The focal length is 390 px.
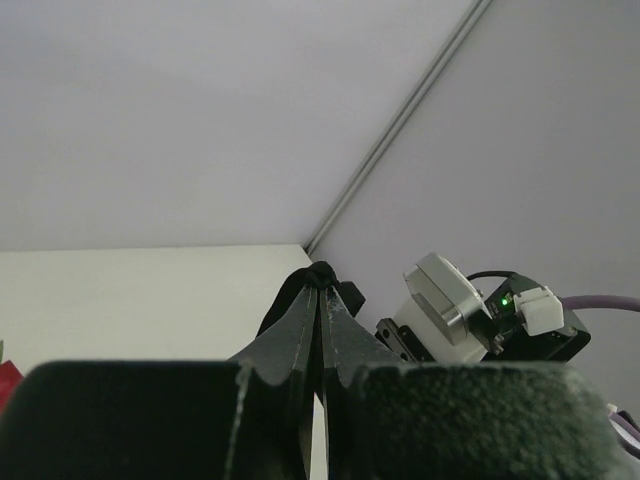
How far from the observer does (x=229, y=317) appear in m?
0.865

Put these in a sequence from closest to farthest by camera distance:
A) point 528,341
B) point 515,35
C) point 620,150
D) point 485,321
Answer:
point 485,321, point 528,341, point 620,150, point 515,35

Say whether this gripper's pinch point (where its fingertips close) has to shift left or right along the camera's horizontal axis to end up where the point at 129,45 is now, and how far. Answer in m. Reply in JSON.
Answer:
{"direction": "left", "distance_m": 0.276}

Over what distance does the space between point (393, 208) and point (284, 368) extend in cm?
99.7

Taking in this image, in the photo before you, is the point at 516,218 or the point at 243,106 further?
the point at 516,218

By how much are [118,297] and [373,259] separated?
63.8 centimetres

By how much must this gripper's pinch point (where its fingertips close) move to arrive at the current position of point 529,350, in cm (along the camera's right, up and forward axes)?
(14.1, -5.3, 11.2)

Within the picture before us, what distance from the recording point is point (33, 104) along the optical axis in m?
0.551

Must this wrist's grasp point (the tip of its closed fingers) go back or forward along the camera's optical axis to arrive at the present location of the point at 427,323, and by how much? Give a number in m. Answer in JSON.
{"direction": "forward", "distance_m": 0.107}

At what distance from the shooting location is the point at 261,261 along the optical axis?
106.3 centimetres

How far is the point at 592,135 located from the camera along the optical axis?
28.81 inches

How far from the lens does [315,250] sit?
1.246 meters

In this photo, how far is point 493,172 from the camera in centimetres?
86.3

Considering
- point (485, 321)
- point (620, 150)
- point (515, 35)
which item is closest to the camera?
point (485, 321)

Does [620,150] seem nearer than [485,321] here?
No

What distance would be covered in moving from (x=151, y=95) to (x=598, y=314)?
2.895 ft

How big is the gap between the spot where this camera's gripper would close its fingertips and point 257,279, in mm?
871

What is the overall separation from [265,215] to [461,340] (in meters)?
0.839

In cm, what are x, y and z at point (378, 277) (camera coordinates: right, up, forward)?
(15.4, -8.5, 108.1)

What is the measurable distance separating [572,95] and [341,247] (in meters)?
0.669

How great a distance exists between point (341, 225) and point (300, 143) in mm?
340

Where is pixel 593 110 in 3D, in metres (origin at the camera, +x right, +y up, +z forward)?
(0.510, 0.255, 0.729)

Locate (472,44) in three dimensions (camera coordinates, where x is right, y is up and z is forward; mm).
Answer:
(342, 459, 884)

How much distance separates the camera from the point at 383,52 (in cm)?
82.3

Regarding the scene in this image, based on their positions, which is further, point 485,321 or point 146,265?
point 146,265

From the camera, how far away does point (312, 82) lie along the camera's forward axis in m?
0.784

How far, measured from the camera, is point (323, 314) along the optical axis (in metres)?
0.110
